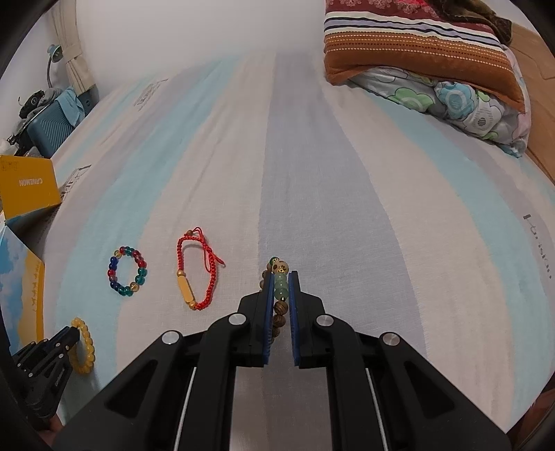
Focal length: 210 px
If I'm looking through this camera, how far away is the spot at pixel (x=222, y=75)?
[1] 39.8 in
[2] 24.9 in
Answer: 2
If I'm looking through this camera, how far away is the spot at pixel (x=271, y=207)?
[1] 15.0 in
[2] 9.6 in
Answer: 2
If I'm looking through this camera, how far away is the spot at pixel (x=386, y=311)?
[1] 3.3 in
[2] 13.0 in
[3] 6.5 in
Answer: 3
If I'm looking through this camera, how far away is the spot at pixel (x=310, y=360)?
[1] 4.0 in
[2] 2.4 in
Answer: 2
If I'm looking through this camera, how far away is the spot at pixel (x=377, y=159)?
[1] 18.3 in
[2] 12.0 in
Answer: 2
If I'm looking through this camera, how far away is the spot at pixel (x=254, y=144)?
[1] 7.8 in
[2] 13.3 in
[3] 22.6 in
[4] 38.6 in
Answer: 2
